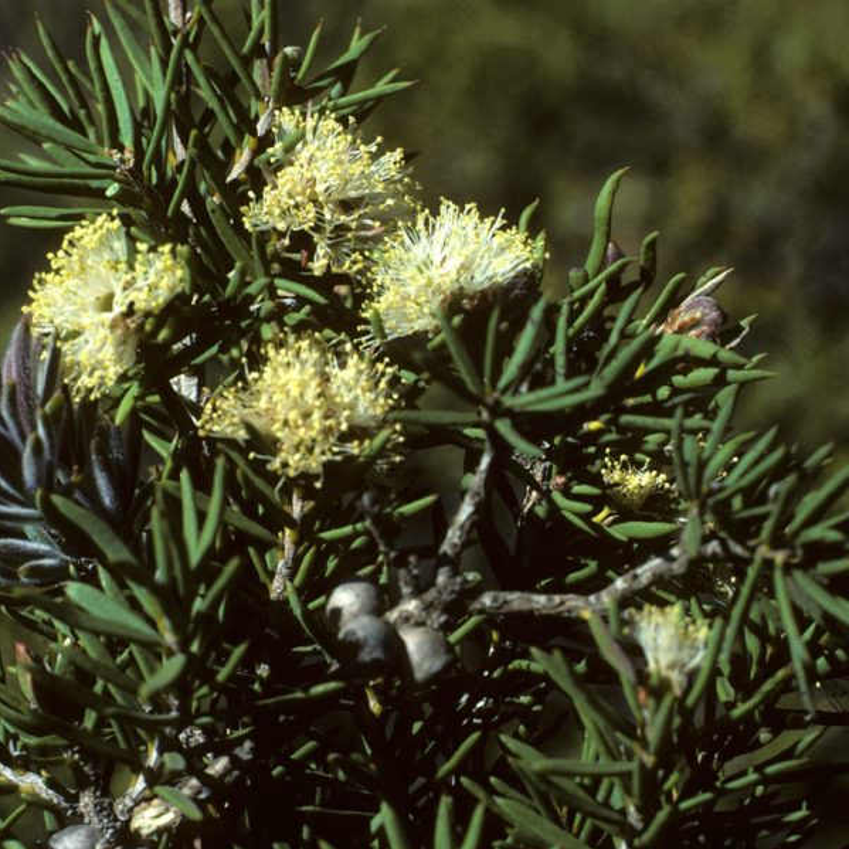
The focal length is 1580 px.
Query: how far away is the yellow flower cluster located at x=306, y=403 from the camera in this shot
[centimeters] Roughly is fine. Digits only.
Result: 13
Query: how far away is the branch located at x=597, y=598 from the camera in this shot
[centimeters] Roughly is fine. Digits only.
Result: 13
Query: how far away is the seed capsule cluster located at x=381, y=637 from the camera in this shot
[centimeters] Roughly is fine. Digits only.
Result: 12
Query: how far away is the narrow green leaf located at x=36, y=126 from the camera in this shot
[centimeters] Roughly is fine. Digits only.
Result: 15
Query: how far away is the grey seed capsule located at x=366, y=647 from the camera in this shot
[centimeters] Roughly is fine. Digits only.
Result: 12
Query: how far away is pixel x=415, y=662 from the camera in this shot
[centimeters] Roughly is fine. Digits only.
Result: 12
